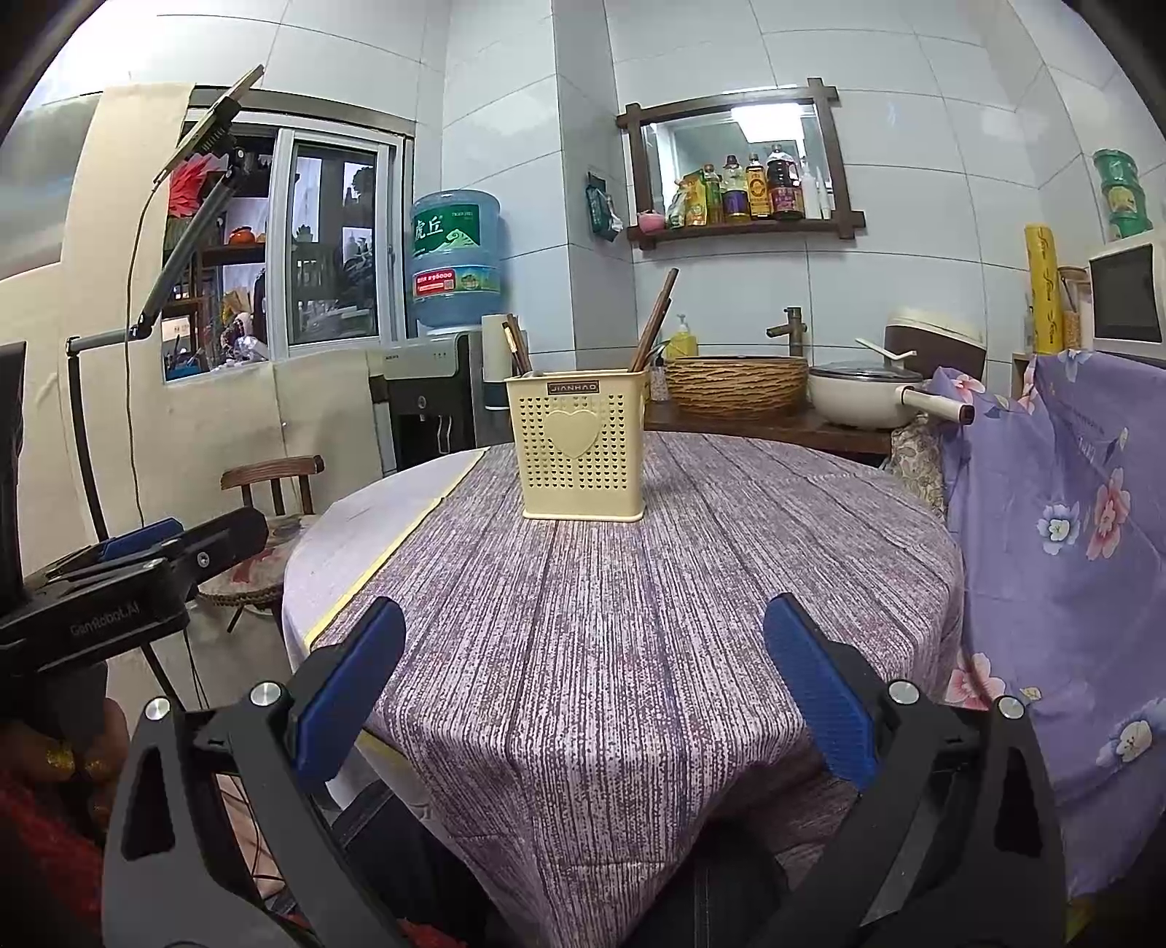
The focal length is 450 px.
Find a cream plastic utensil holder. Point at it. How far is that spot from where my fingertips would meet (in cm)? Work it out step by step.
Where the fingertips would meet: pixel (588, 594), depth ≈ 12.9 cm
Cream plastic utensil holder: pixel (576, 423), depth ≈ 45.1 cm
Forward = object depth − fingertip depth = 45.1 − 12.9 = 32.2 cm
Right of the fingertips ≈ -0.9 cm
Down from the fingertips ≈ -8.5 cm
Straight-line distance = √(forward² + right² + down²) = √(32.2² + (-0.9)² + (-8.5)²) = 33.3 cm
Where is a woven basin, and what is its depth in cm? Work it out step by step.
Location: (734, 386)
Edge pixels: (736, 356), (736, 416)
Span in pixels = 416 − 356 = 60 px
True span ≈ 13.6 cm
Distance = focal length × true span / span in pixels = 450 × 13.6 / 60 = 102.0 cm
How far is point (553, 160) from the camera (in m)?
1.04
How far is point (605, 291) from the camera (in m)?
1.29
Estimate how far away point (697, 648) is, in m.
0.26
